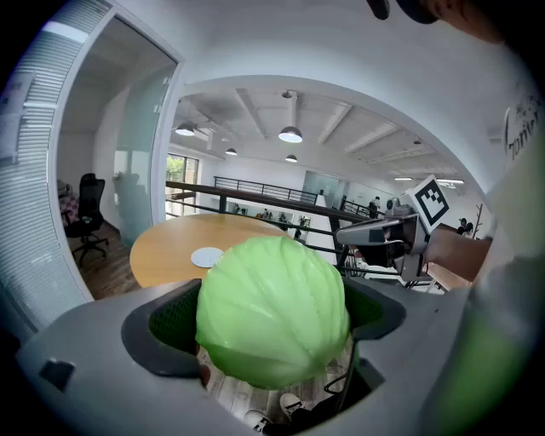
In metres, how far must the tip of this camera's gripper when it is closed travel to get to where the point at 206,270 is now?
0.486

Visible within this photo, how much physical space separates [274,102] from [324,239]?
4.759 metres

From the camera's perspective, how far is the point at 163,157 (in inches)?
42.02

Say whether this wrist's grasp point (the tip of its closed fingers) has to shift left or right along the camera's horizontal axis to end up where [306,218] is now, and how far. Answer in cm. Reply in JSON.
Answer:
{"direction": "right", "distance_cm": 179.1}

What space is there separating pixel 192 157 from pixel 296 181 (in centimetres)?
568.3

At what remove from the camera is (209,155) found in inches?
239.68

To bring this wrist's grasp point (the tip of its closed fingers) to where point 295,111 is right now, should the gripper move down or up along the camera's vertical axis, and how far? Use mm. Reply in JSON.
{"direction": "up", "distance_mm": 3441}

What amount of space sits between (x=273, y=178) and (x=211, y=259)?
277.08 inches

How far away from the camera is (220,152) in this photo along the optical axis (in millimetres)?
4695

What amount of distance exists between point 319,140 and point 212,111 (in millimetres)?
4904

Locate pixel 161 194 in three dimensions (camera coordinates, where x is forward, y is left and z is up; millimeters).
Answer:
(1167, 1231, 239)

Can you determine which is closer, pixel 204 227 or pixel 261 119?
pixel 204 227

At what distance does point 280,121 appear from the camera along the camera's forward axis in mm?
4605

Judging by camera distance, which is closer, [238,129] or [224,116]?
[224,116]

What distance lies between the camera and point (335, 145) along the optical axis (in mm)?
5631

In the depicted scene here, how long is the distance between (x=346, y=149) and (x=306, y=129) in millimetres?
2358

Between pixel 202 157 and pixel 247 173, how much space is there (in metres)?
2.693

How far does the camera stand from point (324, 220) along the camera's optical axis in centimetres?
476.3

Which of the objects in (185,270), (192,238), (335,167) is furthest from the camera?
(335,167)

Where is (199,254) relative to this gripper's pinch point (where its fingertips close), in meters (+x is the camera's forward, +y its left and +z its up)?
(0.435, 0.346, -0.128)

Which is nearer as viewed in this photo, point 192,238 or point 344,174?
point 192,238

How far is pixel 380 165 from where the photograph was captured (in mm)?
5842

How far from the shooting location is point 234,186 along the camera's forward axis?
756.4 cm

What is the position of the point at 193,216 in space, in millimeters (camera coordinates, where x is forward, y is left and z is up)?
(1011, 671, -8)

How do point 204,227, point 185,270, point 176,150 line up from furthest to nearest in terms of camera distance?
point 176,150 > point 204,227 > point 185,270

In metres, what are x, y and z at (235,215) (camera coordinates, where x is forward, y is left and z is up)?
(1.221, 0.350, 0.000)

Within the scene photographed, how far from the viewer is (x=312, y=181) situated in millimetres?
6905
